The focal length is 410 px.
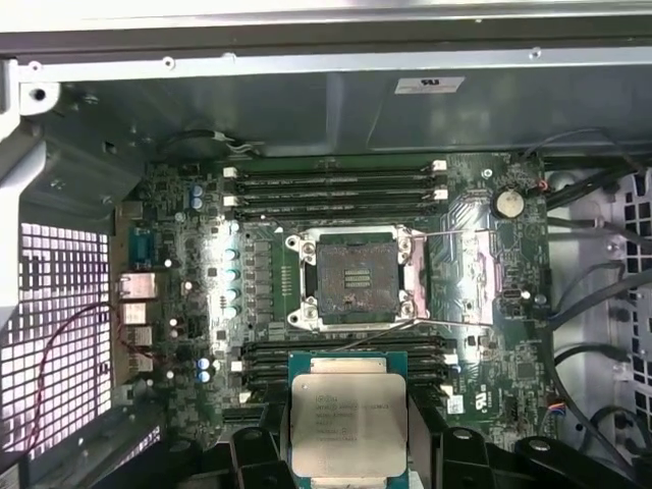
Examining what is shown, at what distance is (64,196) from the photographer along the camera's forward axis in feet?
0.65

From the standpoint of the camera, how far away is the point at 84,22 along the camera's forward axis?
5.91 inches

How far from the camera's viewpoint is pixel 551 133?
0.890ft

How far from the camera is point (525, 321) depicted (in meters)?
0.30

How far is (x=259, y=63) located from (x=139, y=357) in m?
0.22

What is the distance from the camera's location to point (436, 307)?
298 millimetres

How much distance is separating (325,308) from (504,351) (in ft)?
0.45

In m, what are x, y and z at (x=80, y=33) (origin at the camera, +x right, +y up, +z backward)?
(-0.091, 0.082, -0.150)

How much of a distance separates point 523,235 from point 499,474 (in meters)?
0.23

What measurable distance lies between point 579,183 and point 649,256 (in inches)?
2.76

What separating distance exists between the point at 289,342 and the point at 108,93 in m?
0.19

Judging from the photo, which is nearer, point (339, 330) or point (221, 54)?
point (221, 54)

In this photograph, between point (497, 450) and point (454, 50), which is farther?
point (454, 50)

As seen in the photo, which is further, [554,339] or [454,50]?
[554,339]

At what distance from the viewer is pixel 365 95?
201 mm

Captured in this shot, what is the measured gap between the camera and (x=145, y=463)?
9.7cm

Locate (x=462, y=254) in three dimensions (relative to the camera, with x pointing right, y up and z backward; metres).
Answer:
(0.102, -0.003, -0.299)

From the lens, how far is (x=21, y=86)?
0.15 m

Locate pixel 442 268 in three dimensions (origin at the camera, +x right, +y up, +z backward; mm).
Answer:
(87, -13, -299)

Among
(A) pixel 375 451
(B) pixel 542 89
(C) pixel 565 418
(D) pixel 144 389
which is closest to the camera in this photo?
(A) pixel 375 451

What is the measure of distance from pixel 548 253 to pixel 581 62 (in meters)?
0.18

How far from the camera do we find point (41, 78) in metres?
0.15

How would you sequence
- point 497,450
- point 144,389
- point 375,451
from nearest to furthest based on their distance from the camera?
point 497,450 → point 375,451 → point 144,389
